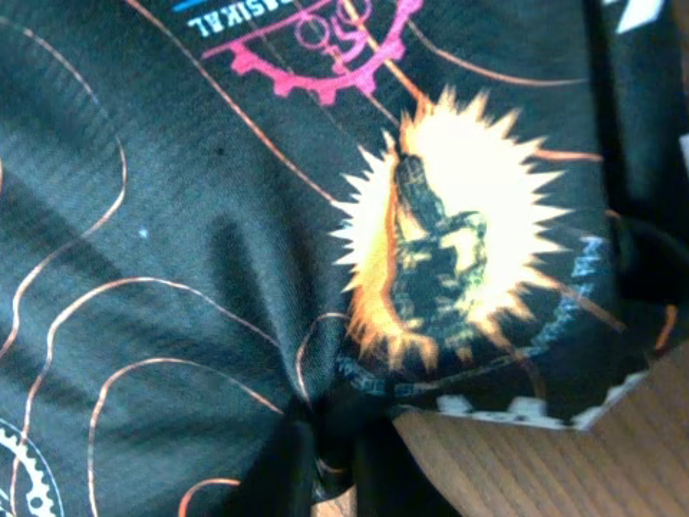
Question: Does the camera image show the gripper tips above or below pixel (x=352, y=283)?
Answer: The gripper tips appear below pixel (x=352, y=283) in the camera image.

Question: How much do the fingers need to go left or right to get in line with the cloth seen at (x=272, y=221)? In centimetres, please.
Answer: Roughly 1.3 cm left for the cloth seen at (x=272, y=221).

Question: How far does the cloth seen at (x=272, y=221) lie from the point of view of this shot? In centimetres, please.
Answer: That's 10.1 cm.

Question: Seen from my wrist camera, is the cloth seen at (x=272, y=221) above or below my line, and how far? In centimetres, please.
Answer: Moving 3.6 cm up aligns it.

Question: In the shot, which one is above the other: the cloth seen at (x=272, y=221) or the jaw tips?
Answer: In the shot, the cloth seen at (x=272, y=221) is above the jaw tips.

